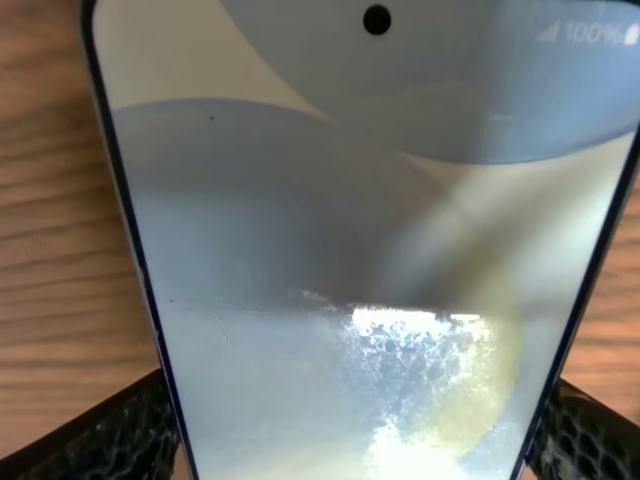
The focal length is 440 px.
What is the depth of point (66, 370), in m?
0.128
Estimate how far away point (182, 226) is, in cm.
6.7
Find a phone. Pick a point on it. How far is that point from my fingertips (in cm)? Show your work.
Where the fingertips would meet: at (358, 394), depth ≈ 9.5 cm
Phone: at (378, 152), depth ≈ 6.0 cm
Forward = object depth − fingertip depth = 6.0 − 9.5 = -3.5 cm
Right of the fingertips ≈ 0.3 cm
Down from the fingertips ≈ -4.6 cm
Total distance = √(forward² + right² + down²) = √((-3.5)² + 0.3² + (-4.6)²) = 5.8 cm
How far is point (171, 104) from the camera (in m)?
0.059
